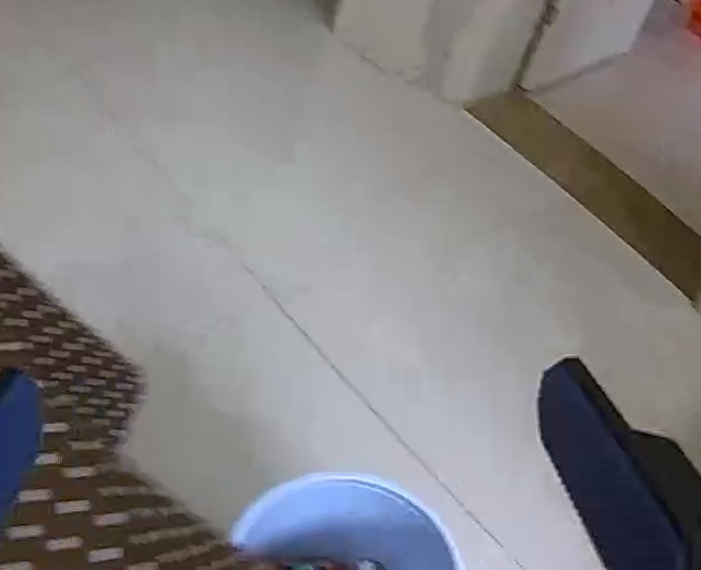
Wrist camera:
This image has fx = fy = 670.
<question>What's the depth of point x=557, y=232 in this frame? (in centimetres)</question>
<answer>Roughly 157 cm.</answer>
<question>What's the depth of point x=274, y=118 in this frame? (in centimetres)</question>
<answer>Roughly 156 cm.</answer>
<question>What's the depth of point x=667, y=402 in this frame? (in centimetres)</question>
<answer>Roughly 131 cm.</answer>
